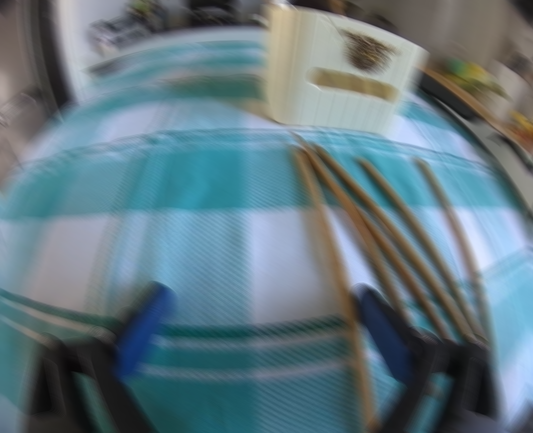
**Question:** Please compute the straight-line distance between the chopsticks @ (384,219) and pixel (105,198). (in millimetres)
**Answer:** 216

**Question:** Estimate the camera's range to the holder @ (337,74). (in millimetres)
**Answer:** 172

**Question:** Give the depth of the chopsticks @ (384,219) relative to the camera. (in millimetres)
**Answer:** 148

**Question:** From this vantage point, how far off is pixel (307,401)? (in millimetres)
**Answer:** 80

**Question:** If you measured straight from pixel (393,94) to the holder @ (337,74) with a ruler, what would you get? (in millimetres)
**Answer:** 70

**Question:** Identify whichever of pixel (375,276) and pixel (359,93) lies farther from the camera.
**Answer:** pixel (359,93)

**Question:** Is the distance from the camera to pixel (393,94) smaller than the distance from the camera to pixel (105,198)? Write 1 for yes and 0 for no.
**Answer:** 0

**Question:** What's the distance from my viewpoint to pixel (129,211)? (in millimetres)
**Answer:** 140

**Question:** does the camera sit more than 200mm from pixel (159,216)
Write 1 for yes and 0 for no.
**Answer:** 0

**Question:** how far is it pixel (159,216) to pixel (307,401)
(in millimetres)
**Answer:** 142

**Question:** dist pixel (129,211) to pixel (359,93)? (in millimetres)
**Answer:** 231

